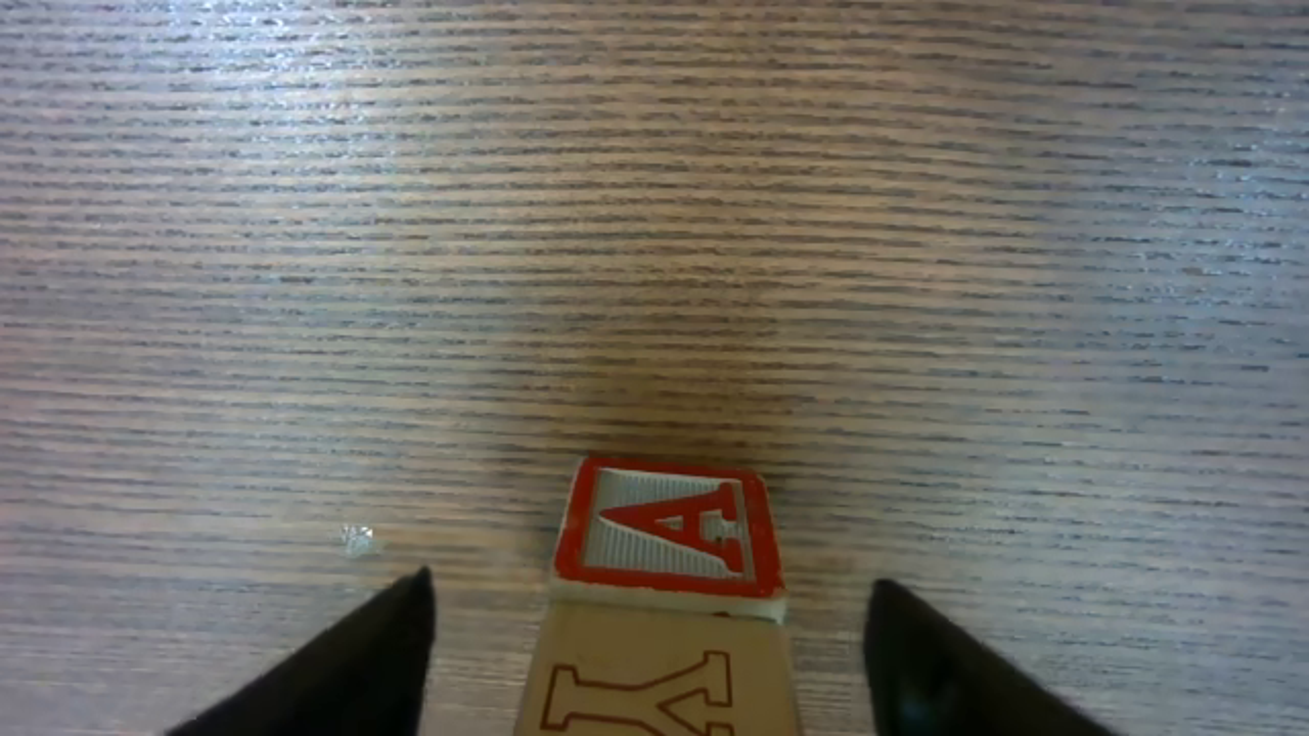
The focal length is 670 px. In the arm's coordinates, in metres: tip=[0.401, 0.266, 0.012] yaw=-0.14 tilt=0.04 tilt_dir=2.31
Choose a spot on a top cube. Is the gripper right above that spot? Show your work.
Top cube: at (665, 534)
Where the gripper would land: (652, 519)
Error right in the picture ≈ 0.003 m
Error up in the picture ≈ 0.013 m, after correcting for the viewing angle (in raw pixels, the point is below the landing spot)
Picture right, in the arm's axes = (cos(yaw), sin(yaw)) = (cos(-0.14), sin(-0.14)) = (0.990, -0.140)
Picture up, in the arm's axes = (-sin(yaw), cos(yaw)) = (0.140, 0.990)
Move = error right × picture right + error up × picture up = 0.003 × (0.990, -0.140) + 0.013 × (0.140, 0.990) = (0.005, 0.012) m
New position = tip + move = (0.401, 0.266) + (0.005, 0.012) = (0.406, 0.278) m
Distance to move = √(0.005² + 0.012²) = 0.013 m
Lined up (within 0.02 m)? 0.013 < 0.02, so yes
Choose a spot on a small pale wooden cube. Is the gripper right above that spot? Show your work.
Small pale wooden cube: at (657, 673)
Where the gripper would land: (652, 519)
Error right in the picture ≈ 0.003 m
Error up in the picture ≈ 0.008 m, after correcting for the viewing angle (in raw pixels, the point is below the landing spot)
Picture right, in the arm's axes = (cos(yaw), sin(yaw)) = (cos(-0.14), sin(-0.14)) = (0.990, -0.140)
Picture up, in the arm's axes = (-sin(yaw), cos(yaw)) = (0.140, 0.990)
Move = error right × picture right + error up × picture up = 0.003 × (0.990, -0.140) + 0.008 × (0.140, 0.990) = (0.004, 0.007) m
New position = tip + move = (0.401, 0.266) + (0.004, 0.007) = (0.405, 0.273) m
Distance to move = √(0.004² + 0.007²) = 0.008 m
Lined up (within 0.02 m)? 0.008 < 0.02, so yes
